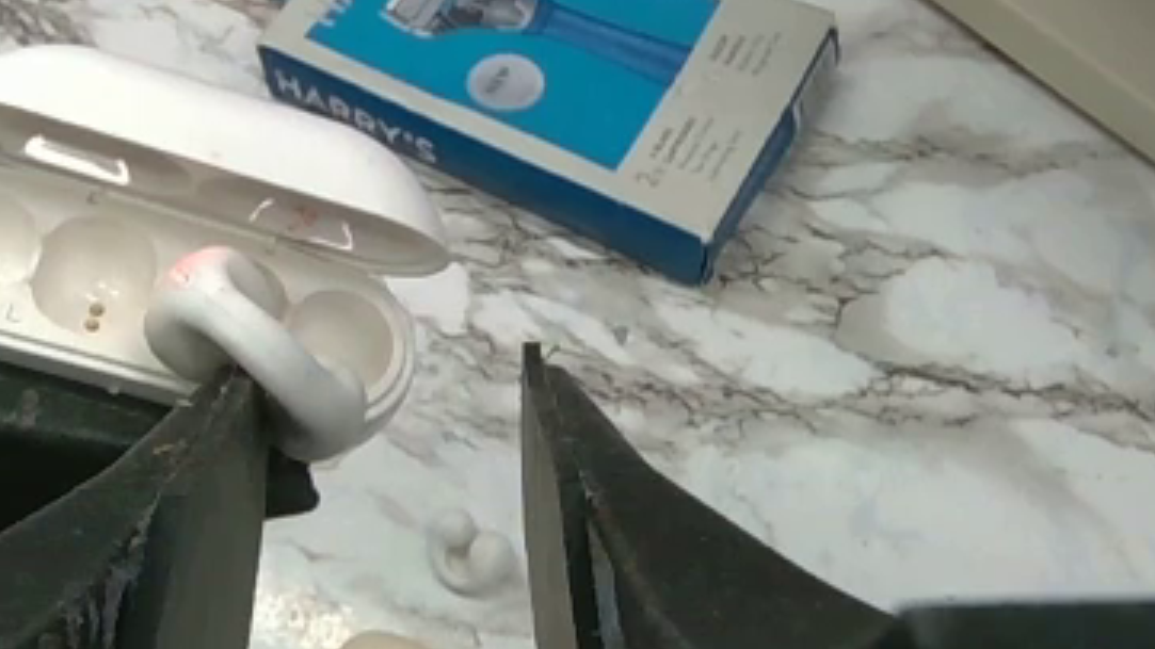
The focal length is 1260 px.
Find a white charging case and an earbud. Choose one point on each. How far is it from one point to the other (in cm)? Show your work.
White charging case: at (123, 164), depth: about 15.3 cm
Earbud: at (215, 308), depth: about 14.7 cm
Difference across the image: about 2.1 cm
Depth difference = 15.3 - 14.7 = 0.6 cm
Straight-line distance = sqrt(difference across the image^2 + depth difference^2) = sqrt(2.1^2 + 0.6^2) = 2.2 cm
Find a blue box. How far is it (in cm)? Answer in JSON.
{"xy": [583, 75], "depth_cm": 46.5}
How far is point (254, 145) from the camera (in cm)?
14.8
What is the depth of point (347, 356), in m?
0.16
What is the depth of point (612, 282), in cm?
45.1
